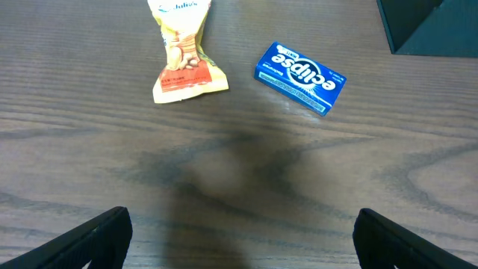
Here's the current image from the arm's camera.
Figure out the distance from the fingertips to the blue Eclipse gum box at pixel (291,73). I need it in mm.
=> That's about 156 millimeters.
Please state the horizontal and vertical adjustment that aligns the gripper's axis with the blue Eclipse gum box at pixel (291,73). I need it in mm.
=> You'd move 45 millimeters right and 26 millimeters up.
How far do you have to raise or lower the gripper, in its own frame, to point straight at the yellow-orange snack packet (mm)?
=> Just 24 millimeters up.
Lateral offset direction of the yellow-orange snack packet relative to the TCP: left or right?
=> Going by the photo, left.
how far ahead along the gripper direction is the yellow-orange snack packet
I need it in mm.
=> Close to 140 millimeters.
